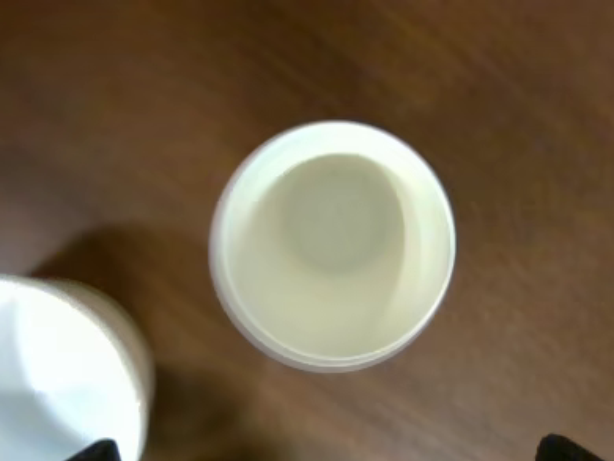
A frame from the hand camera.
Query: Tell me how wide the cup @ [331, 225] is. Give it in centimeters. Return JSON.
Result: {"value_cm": 7.7}
